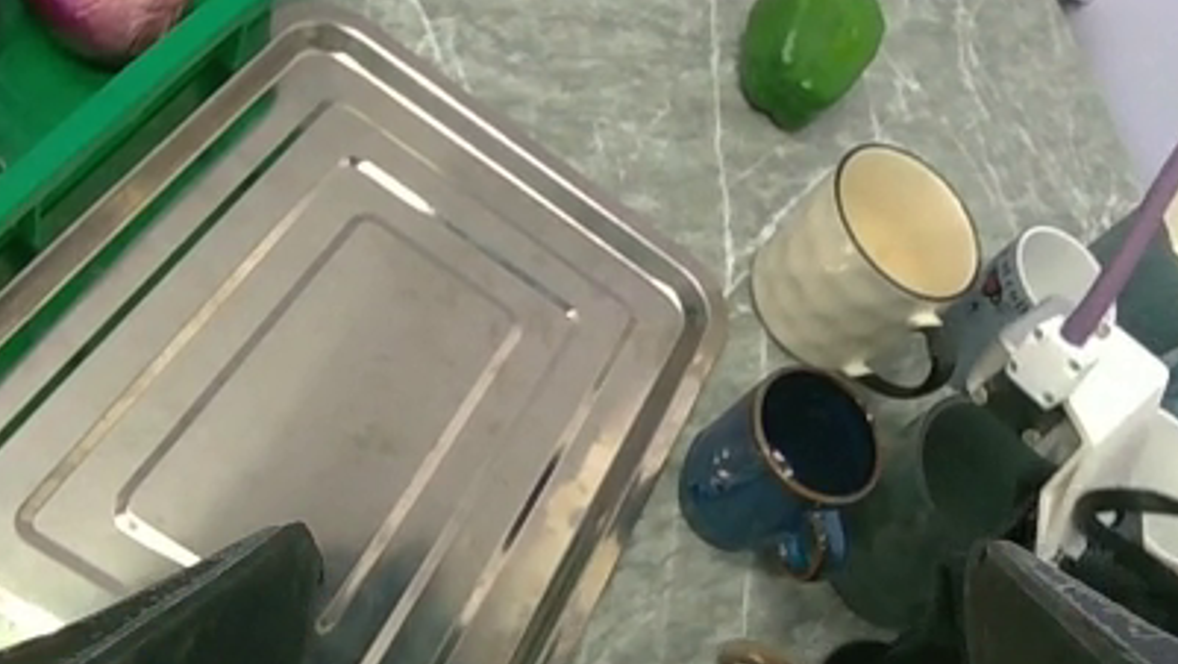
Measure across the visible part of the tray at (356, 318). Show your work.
Physical span ≈ 25.2 cm
Opposite edges: (4, 294), (589, 609)
Span in the image = √((589 − 4)² + (609 − 294)²) = 664 px
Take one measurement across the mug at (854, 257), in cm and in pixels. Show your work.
Physical span ≈ 9.3 cm
Opposite edges: (780, 226), (954, 299)
Span in the image = √((954 − 780)² + (299 − 226)²) = 189 px
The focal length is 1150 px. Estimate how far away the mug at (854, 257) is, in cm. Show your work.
Distance = focal length × physical span ÷ span in the image = 1150 × 9.3 ÷ 189 = 56.6 cm
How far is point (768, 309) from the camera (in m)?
0.596
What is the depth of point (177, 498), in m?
0.421
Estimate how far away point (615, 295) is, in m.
0.562
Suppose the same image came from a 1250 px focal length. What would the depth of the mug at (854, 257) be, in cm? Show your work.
Distance = focal length × physical span ÷ span in the image = 1250 × 9.3 ÷ 189 = 61.5 cm
